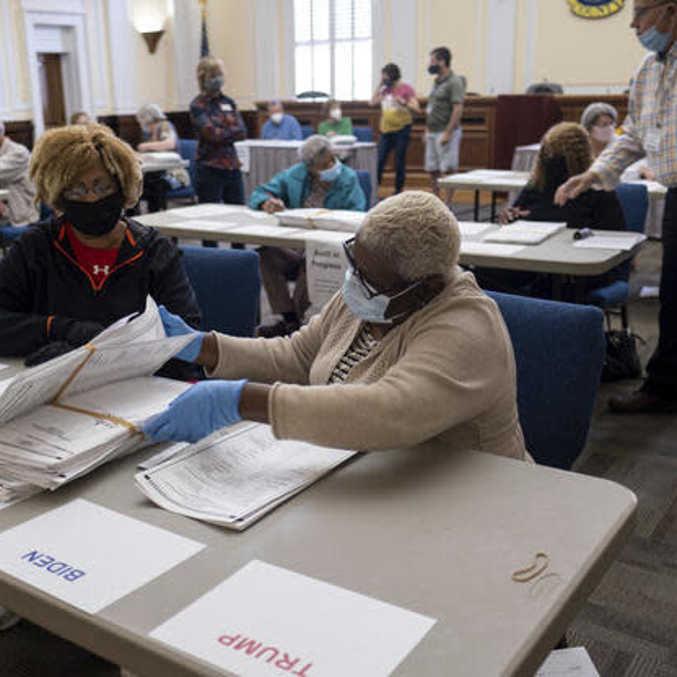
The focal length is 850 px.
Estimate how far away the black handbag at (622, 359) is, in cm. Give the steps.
Endpoints: (622, 329), (621, 381)
True size ≈ 22.9 cm
Size in the image = √((622 − 621)² + (381 − 329)²) = 52 px
Distance from the camera = focal length × true size / size in the image = 850 × 22.9 / 52 = 374.3 cm
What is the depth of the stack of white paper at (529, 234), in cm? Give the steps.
Endpoints: (483, 239), (565, 225)
True size ≈ 33.3 cm
Size in the image = √((565 − 483)² + (239 − 225)²) = 83 px
Distance from the camera = focal length × true size / size in the image = 850 × 33.3 / 83 = 341.0 cm
